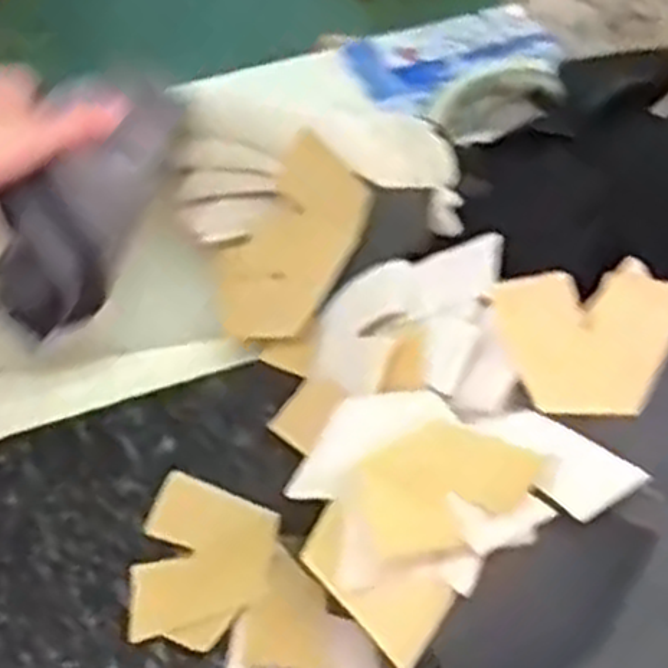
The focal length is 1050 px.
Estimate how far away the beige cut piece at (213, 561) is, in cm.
45.2
